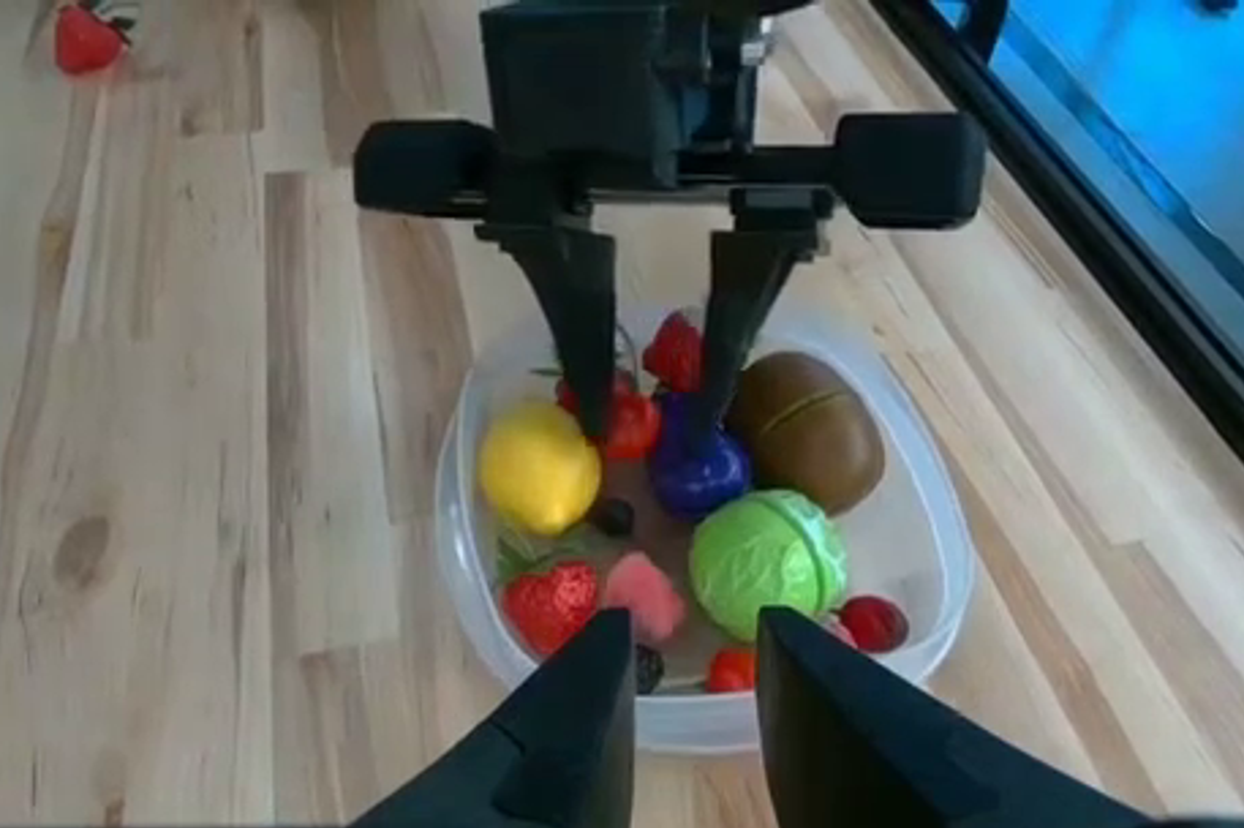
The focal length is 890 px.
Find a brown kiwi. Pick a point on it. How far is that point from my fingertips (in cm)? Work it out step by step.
Where the fingertips would meet: at (706, 647), depth ≈ 10.9 cm
Brown kiwi: at (809, 418), depth ≈ 31.2 cm
Forward = object depth - fingertip depth = 31.2 - 10.9 = 20.3 cm
Right of the fingertips ≈ 5.6 cm
Down from the fingertips ≈ -4.6 cm
Total distance = sqrt(forward^2 + right^2 + down^2) = sqrt(20.3^2 + 5.6^2 + (-4.6)^2) = 21.6 cm
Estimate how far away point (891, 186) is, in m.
0.262
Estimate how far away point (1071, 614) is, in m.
0.336
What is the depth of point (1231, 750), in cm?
30.7
